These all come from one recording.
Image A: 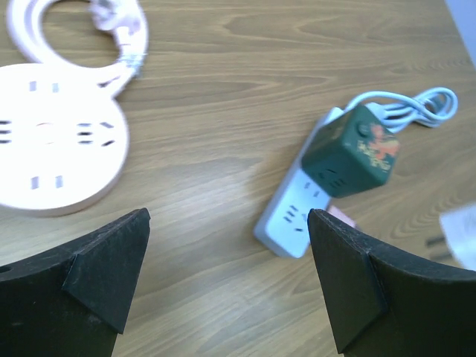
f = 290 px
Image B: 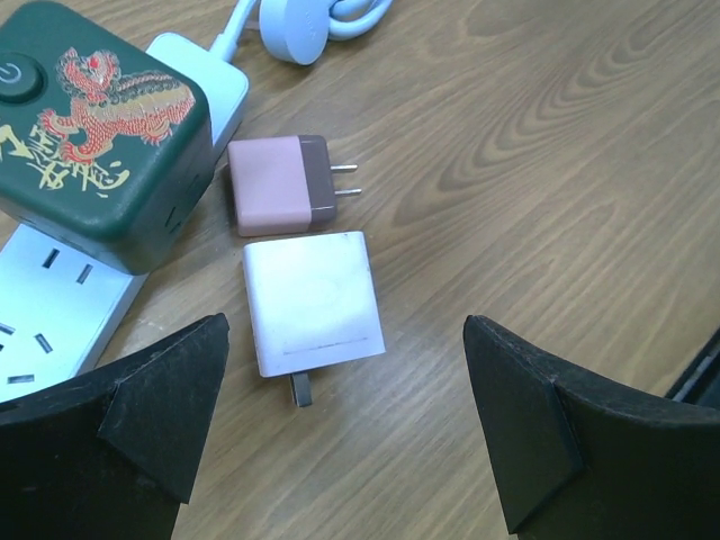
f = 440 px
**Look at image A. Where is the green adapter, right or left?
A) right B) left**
A

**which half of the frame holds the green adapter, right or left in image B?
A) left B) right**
A

